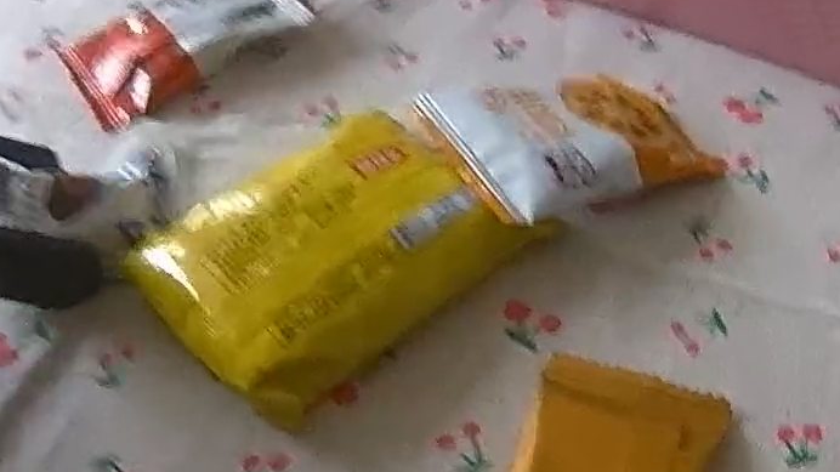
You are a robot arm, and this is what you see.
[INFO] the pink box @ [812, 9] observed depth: 0.240 metres
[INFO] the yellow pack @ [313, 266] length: 0.075 metres
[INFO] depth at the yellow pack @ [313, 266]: 0.197 metres
